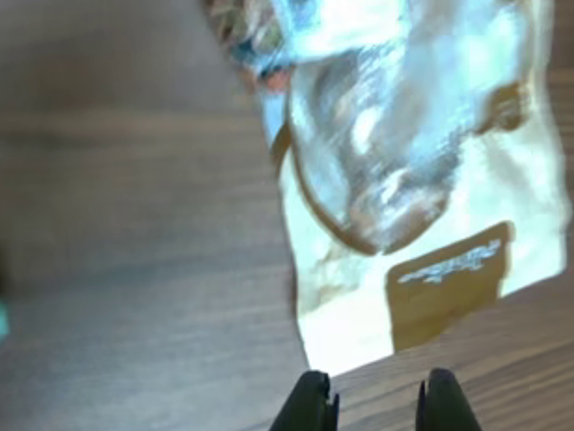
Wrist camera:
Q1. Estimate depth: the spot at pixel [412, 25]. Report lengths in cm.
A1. Maybe 25.1 cm.

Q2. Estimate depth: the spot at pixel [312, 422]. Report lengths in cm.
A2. Maybe 7.4 cm.

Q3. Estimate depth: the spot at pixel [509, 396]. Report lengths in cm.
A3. Maybe 36.1 cm.

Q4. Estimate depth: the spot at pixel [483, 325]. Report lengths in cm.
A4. Maybe 34.0 cm.

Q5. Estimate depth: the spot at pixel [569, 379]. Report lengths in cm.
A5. Maybe 36.7 cm.

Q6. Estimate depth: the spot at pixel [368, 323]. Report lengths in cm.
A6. Maybe 29.9 cm.

